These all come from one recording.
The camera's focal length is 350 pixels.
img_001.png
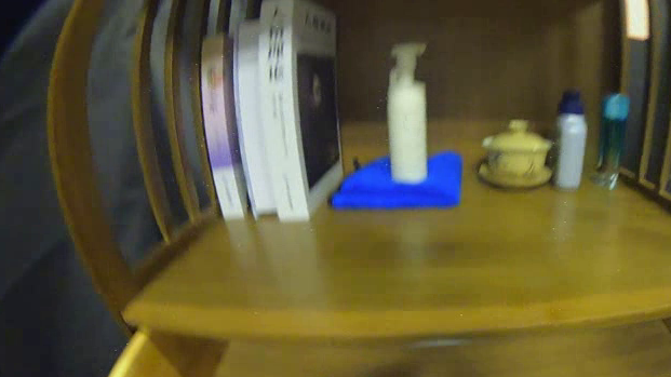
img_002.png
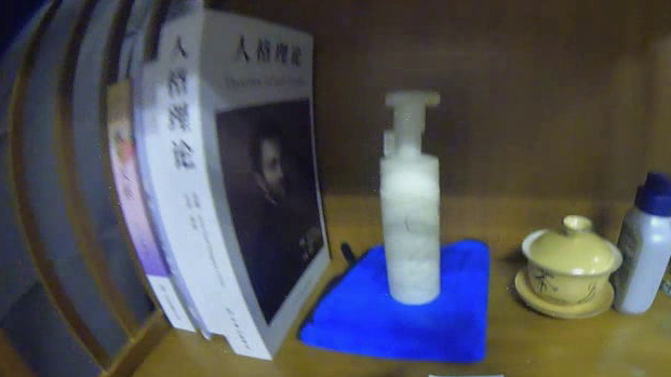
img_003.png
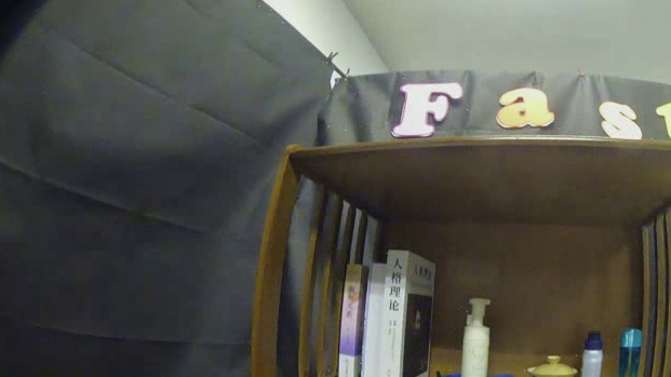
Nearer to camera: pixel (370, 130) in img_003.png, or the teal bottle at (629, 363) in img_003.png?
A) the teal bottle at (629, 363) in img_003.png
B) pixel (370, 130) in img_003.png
A) the teal bottle at (629, 363) in img_003.png
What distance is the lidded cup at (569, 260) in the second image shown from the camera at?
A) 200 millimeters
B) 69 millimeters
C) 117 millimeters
A) 200 millimeters
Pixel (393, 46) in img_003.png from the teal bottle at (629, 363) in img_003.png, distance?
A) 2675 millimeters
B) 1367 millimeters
A) 2675 millimeters
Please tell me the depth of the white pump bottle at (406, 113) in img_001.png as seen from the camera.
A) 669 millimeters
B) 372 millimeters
B) 372 millimeters
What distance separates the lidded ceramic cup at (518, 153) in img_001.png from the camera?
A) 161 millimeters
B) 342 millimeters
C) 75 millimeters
B) 342 millimeters
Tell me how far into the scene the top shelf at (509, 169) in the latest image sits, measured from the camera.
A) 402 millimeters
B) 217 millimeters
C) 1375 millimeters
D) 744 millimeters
A) 402 millimeters
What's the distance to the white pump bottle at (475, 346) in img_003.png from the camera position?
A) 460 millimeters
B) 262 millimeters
A) 460 millimeters
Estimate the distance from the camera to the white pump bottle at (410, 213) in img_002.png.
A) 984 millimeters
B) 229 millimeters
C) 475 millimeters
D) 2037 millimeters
B) 229 millimeters
